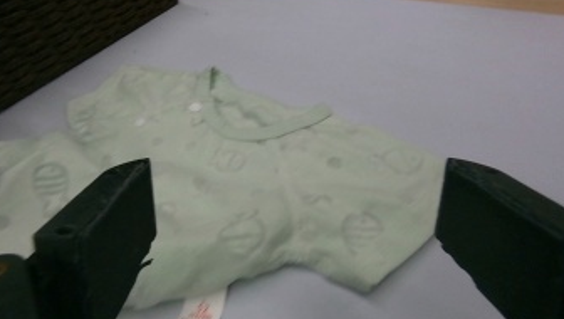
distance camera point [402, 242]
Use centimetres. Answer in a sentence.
Point [402, 242] sits 17.8 cm from the camera.
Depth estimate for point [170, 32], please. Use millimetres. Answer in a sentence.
Point [170, 32] has a depth from the camera of 393 mm.
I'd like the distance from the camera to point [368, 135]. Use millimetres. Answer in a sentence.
Seen from the camera, point [368, 135] lies at a depth of 233 mm.
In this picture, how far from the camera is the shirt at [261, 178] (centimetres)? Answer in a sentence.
Along the camera's viewing axis, the shirt at [261, 178] is 22.1 cm out.
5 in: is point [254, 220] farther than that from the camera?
Yes.
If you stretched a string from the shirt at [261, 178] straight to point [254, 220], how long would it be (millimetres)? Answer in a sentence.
The Euclidean distance from the shirt at [261, 178] to point [254, 220] measures 31 mm.
